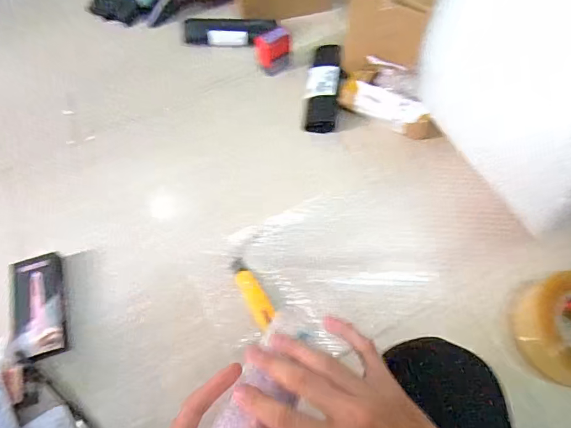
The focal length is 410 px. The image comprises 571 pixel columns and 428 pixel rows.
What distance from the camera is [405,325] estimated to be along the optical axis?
2.066ft

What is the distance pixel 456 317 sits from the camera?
62.5cm

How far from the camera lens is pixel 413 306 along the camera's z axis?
64.7cm

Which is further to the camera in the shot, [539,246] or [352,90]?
[352,90]

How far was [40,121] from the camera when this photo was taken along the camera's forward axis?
0.84 m

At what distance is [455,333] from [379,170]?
304mm

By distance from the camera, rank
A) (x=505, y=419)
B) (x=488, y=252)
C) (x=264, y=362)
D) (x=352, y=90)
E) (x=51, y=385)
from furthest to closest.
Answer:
(x=352, y=90) > (x=488, y=252) > (x=51, y=385) > (x=505, y=419) > (x=264, y=362)

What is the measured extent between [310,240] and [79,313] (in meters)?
0.38

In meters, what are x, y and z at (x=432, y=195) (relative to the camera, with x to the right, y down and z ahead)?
(0.257, -0.032, 0.721)

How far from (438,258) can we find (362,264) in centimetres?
12.3

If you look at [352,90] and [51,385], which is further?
[352,90]

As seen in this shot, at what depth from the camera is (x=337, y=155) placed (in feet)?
2.52

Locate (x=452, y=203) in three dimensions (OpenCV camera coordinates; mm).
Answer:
(286, -17, 707)

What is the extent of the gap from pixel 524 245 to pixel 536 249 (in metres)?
0.02

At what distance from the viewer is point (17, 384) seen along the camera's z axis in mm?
565

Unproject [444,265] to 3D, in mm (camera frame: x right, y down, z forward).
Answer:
(260, 83, 674)

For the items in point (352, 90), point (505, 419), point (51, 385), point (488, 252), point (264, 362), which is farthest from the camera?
point (352, 90)

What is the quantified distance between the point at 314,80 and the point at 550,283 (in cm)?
54.1

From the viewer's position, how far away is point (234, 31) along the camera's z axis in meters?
0.89

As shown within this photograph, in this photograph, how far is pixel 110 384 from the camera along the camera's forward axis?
0.60 metres

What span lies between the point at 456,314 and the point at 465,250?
0.359ft

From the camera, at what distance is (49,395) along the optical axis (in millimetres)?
593

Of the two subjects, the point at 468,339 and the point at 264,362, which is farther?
the point at 468,339
